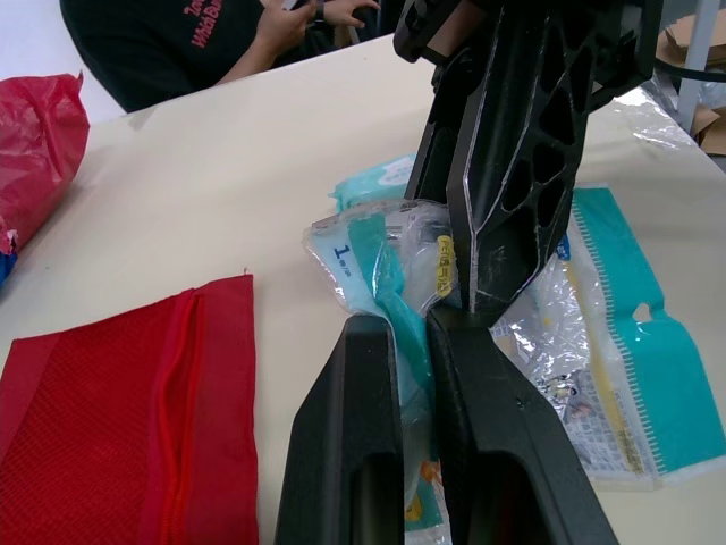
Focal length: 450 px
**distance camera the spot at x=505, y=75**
0.100 m.

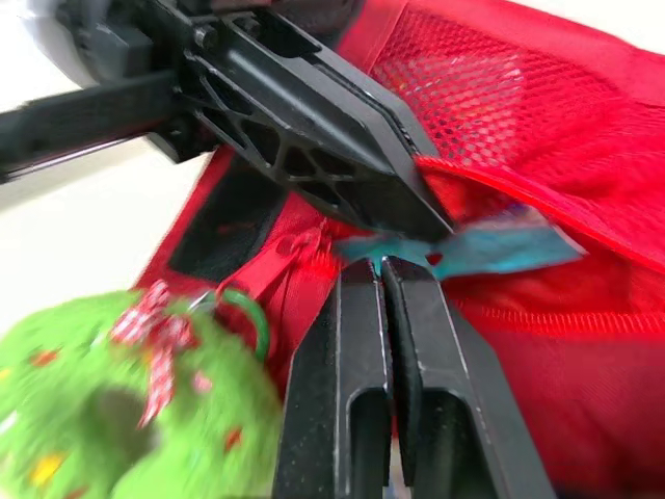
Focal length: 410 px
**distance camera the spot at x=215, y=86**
0.098 m.

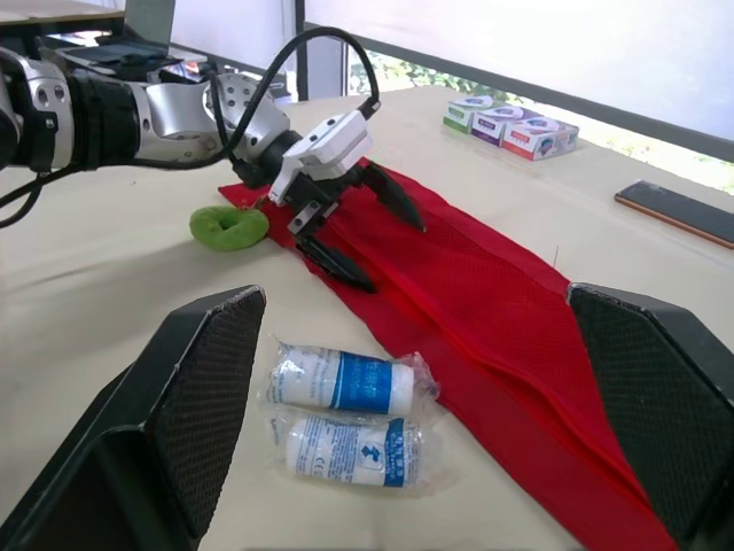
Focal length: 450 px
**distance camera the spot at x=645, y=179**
0.558 m.

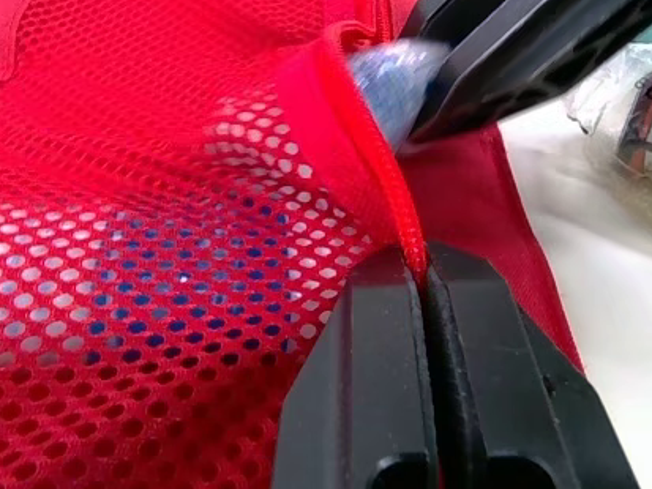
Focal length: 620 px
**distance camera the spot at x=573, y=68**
0.130 m.

